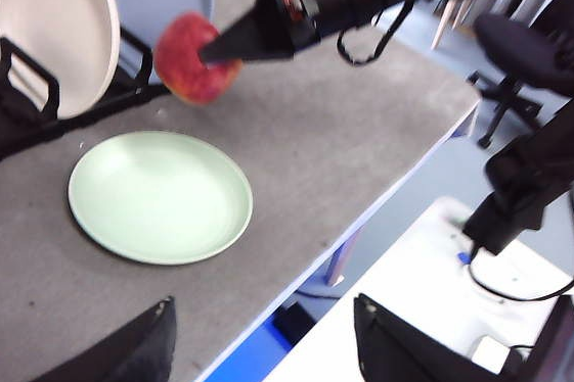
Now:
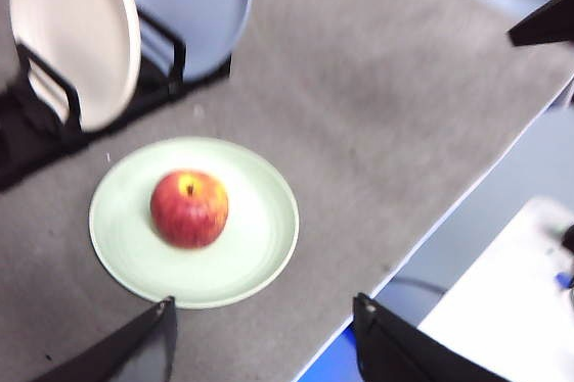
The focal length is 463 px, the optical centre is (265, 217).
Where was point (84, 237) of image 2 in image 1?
[61, 208]
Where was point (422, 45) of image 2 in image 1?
[351, 75]
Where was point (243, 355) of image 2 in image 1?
[205, 307]
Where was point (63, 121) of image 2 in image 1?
[40, 109]
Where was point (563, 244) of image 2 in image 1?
[463, 231]
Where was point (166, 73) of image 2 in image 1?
[134, 78]
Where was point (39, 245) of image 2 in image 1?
[19, 213]
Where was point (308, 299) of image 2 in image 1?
[260, 265]
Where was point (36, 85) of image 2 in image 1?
[14, 79]
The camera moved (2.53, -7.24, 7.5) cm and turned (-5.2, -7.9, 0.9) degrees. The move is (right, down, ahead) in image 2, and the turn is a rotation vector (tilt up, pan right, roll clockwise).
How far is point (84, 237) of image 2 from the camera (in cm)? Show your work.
Match in image 1: (61, 208)
Lens distortion: small
With the camera's turn undone = (61, 208) rotated by (5.2, 7.9, -0.9) degrees = (132, 170)
Shift in y = 170 - 237 = -67 px
Pixels from centre = 170 - 217 = -47 px
Depth = (focal length × move down - pixels from centre × move ahead) / shift = (463 × (-7.24) - (-47) × 7.5) / (-67) = (-3352.12 - (-352.5)) / (-67) = -2999.62 / (-67) = 44.8 cm
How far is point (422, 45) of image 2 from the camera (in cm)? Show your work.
Match in image 1: (351, 75)
Lens distortion: small
With the camera's turn undone = (351, 75) rotated by (5.2, 7.9, -0.9) degrees = (421, 19)
Shift in y = 19 - 45 = -26 px
Pixels from centre = 19 - 217 = -198 px
Depth = (focal length × move down - pixels from centre × move ahead) / shift = (463 × (-7.24) - (-198) × 7.5) / (-26) = (-3352.12 - (-1485)) / (-26) = -1867.12 / (-26) = 71.8 cm
